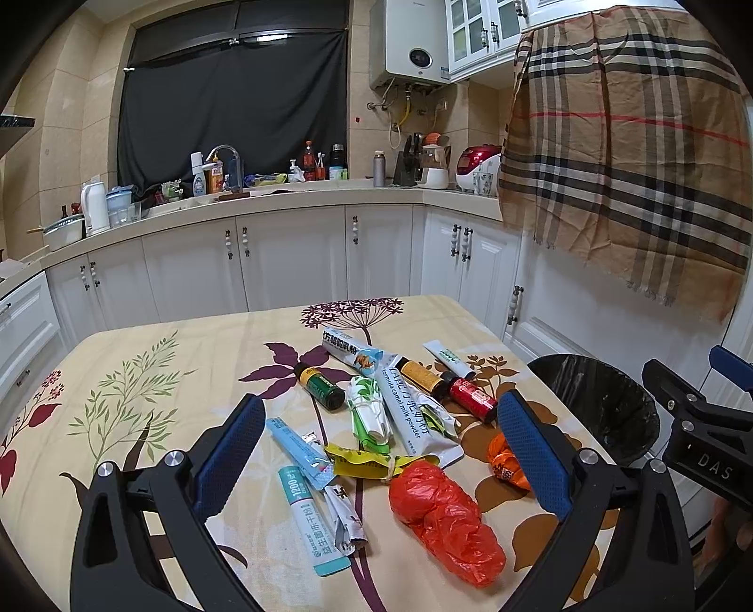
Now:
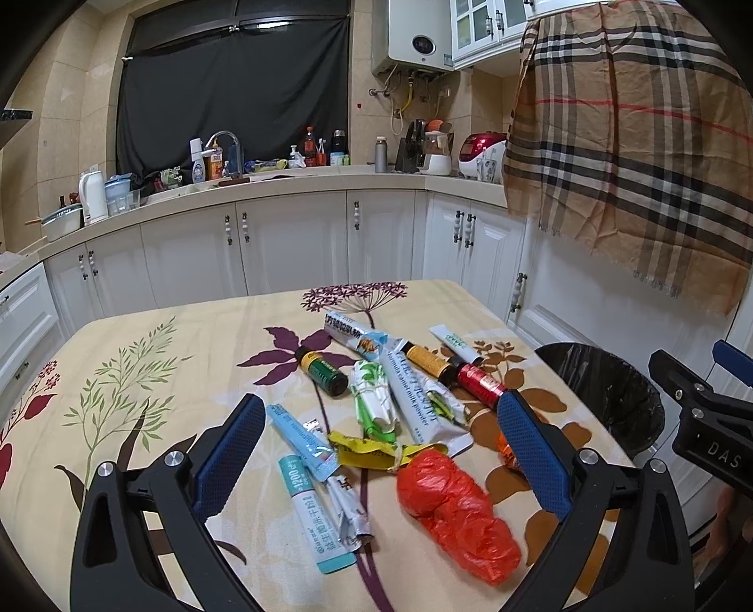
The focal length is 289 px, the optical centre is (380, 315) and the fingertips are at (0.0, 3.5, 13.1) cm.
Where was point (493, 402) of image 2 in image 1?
[485, 413]
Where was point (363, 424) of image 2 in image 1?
[358, 437]
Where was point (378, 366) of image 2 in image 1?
[373, 382]
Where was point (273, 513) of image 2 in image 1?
[272, 519]
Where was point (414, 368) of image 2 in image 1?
[408, 383]
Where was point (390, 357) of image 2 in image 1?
[385, 373]
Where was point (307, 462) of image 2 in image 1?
[305, 472]
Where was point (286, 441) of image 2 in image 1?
[286, 453]
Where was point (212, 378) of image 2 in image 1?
[215, 392]
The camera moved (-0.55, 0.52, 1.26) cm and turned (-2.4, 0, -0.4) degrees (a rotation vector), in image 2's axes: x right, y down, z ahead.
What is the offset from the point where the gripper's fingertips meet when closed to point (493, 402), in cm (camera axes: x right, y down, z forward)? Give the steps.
Match in image 1: (485, 413)
Lens distortion: too large to triangulate
Estimated depth ≈ 23.5 cm
Right of the camera ≈ 10.1 cm
Down from the camera ≈ 7.7 cm
From the fingertips = (right, down, depth) − fingertips = (10.1, 7.7, 23.5) − (0.0, 3.5, 13.1) = (10.1, 4.2, 10.4) cm
If I closed now, would that point be between the fingertips? no
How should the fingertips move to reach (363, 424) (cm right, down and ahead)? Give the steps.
Match in image 1: (358, 437)
Lens distortion: small
Without the rotation = (358, 437) rotated by (2.4, 0, 0.4) degrees = (358, 423)
Shift in x = 358 − 363 = -5 px, too small to triangulate
Estimated depth ≈ 21.4 cm
Right of the camera ≈ -1.4 cm
Down from the camera ≈ 8.5 cm
From the fingertips = (right, down, depth) − fingertips = (-1.4, 8.5, 21.4) − (0.0, 3.5, 13.1) = (-1.4, 5.0, 8.3) cm
If I closed now, would that point be between the fingertips? no
